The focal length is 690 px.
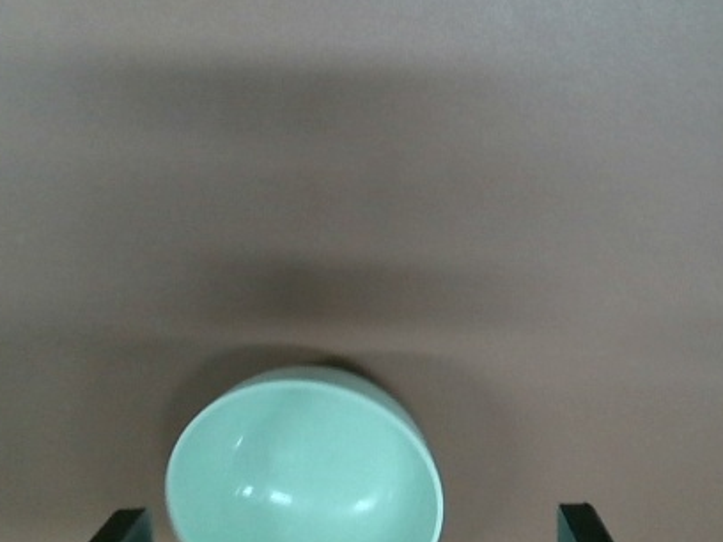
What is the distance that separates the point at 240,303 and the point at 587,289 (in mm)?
177

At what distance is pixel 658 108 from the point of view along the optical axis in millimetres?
304

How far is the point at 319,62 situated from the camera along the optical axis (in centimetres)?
31.5

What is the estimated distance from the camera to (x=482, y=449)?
0.374 metres

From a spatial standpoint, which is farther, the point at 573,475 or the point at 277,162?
the point at 573,475

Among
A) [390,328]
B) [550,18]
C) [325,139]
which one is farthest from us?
[390,328]

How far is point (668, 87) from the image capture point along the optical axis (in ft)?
0.985

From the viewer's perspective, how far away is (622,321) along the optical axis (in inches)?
13.36

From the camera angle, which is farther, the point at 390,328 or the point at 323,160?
the point at 390,328

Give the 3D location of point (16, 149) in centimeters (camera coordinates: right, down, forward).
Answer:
(-16.9, -6.0, 34.5)

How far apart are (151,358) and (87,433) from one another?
0.213ft

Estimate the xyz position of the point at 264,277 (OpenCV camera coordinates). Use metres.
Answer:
(-0.049, 0.003, 0.353)

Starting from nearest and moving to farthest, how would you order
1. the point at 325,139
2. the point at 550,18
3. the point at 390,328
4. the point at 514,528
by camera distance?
the point at 550,18
the point at 325,139
the point at 390,328
the point at 514,528

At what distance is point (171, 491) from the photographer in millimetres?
342

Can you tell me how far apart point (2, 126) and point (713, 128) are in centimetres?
33.8

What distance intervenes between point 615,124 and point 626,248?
61 mm

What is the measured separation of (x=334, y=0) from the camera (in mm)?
305

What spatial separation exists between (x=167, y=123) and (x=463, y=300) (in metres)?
0.168

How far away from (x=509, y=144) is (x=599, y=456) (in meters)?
0.179

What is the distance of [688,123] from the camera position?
0.998 ft

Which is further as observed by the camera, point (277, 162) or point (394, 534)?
point (394, 534)

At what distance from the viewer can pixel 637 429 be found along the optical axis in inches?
14.13

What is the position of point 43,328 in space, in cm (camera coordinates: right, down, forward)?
(-17.0, 3.1, 37.7)
